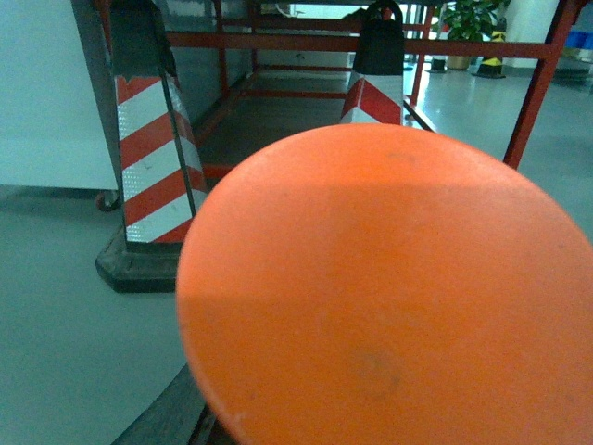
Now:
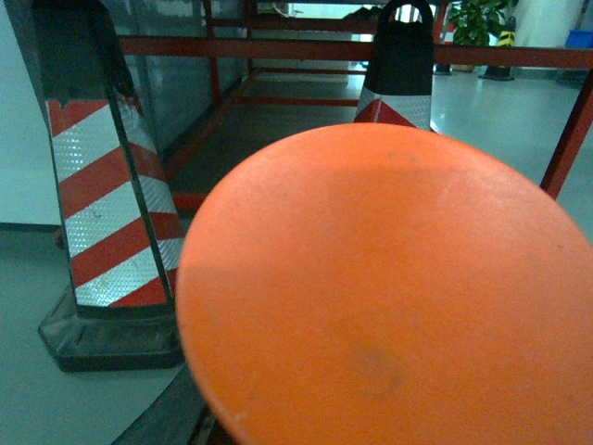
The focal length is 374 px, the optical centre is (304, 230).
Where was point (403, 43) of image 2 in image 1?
[381, 35]
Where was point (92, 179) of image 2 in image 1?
[145, 138]
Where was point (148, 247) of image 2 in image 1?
[185, 194]
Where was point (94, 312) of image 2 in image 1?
[139, 247]
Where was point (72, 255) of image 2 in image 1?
[126, 199]
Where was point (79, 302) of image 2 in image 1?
[128, 239]
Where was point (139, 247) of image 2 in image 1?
[178, 194]
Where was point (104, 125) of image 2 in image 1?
[156, 96]
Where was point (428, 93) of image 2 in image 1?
[400, 73]
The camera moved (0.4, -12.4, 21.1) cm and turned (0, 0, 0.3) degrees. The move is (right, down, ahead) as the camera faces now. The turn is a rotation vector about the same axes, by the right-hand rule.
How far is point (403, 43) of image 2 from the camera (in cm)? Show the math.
In image 1: (381, 35)
Lens distortion: small
With the camera's turn undone = (381, 35) rotated by (0, 0, -0.3) degrees = (380, 35)
Parallax in x = 380 - 403 = -23 px
Pixels from centre = 380 - 304 = 76 px
Depth = (focal length * move right - pixels from centre * move ahead) / parallax = (374 * 0.4 - 76 * 21.1) / (-23) = (149.6 - 1603.6) / (-23) = -1454 / (-23) = 63.2 cm
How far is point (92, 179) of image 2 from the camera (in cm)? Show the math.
In image 1: (145, 138)
Lens distortion: small
With the camera's turn undone = (145, 138) rotated by (0, 0, -0.3) degrees = (145, 139)
Parallax in x = 145 - 92 = 53 px
Pixels from centre = 145 - 304 = -159 px
Depth = (focal length * move right - pixels from centre * move ahead) / parallax = (374 * 0.4 - (-159) * 21.1) / 53 = (149.6 - (-3354.9)) / 53 = 3504.5 / 53 = 66.1 cm
